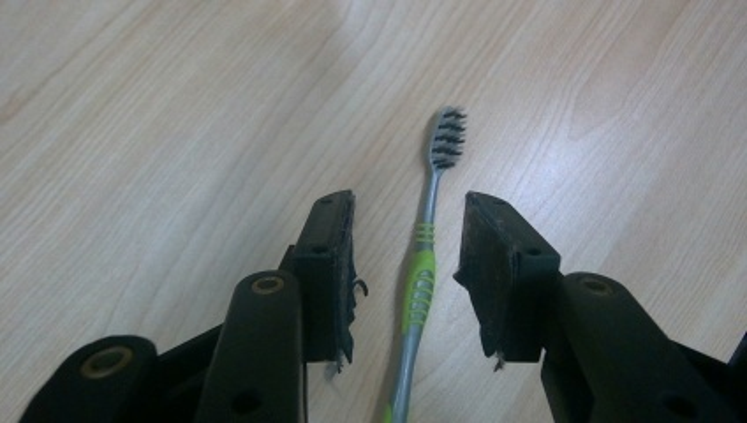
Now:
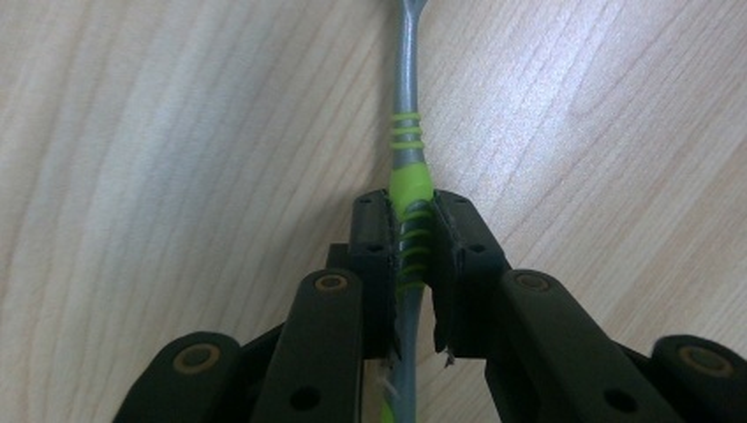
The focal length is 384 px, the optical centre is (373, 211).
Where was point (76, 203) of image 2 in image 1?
[207, 258]
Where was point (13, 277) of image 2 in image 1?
[154, 302]
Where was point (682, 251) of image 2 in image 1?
hidden
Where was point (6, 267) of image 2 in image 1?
[152, 295]
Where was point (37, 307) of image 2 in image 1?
[164, 324]
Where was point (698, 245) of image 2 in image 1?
hidden
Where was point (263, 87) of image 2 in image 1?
hidden
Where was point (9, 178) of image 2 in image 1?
[172, 240]
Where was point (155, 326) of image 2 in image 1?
hidden
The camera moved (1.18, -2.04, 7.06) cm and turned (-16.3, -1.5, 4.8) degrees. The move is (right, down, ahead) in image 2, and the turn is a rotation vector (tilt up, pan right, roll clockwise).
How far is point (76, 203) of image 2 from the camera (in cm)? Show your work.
Match in image 1: (207, 258)
Lens distortion: small
Without the rotation = (207, 258) rotated by (16.3, 1.5, -4.8) degrees = (219, 161)
Disparity in x = 219 - 76 = 143 px
Pixels from centre = 219 - 373 = -154 px
Depth = (focal length * move right - pixels from centre * move ahead) / disparity = (384 * 1.18 - (-154) * 7.06) / 143 = (453.12 - (-1087.24)) / 143 = 1540.36 / 143 = 10.8 cm
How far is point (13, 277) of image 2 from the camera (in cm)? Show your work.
Match in image 1: (154, 302)
Lens distortion: small
Without the rotation = (154, 302) rotated by (16.3, 1.5, -4.8) degrees = (177, 207)
Disparity in x = 177 - 13 = 164 px
Pixels from centre = 177 - 373 = -196 px
Depth = (focal length * move right - pixels from centre * move ahead) / disparity = (384 * 1.18 - (-196) * 7.06) / 164 = (453.12 - (-1383.76)) / 164 = 1836.88 / 164 = 11.2 cm
